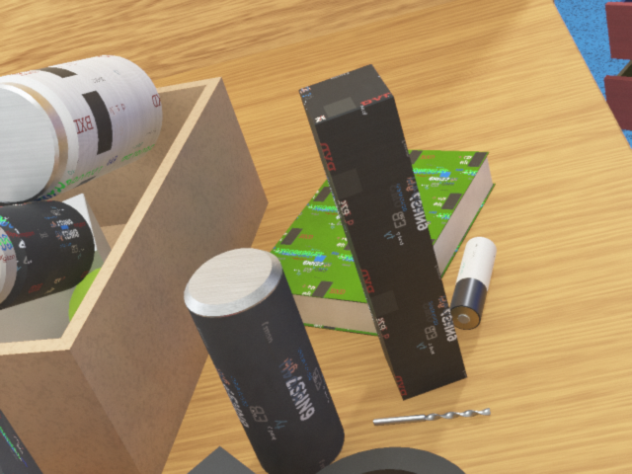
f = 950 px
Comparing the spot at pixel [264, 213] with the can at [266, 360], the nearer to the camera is the can at [266, 360].
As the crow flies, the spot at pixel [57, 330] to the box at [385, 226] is 32.1 cm.
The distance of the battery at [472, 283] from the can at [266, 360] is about 17.7 cm.
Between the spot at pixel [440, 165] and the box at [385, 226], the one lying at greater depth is the spot at pixel [440, 165].
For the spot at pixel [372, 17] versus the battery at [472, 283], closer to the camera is the battery at [472, 283].
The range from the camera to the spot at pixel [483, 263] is 62.7 cm.
